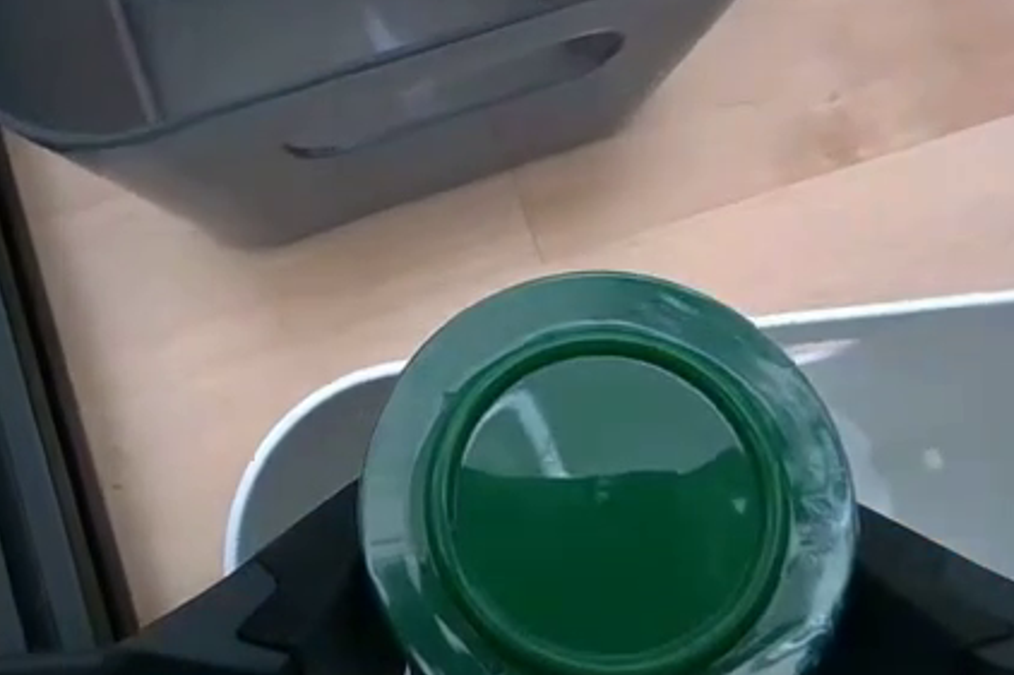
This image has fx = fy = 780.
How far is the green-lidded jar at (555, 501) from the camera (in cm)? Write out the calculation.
True size ~ 4.6 cm
Edges: (372, 441), (842, 597)
Size in the image = sqrt((842 - 372)**2 + (597 - 441)**2) = 495 px
Depth = focal length * true size / size in the image = 780 * 4.6 / 495 = 7.2 cm
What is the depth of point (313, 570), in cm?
7.2
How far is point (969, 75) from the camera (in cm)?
19.6
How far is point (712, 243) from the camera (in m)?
0.188
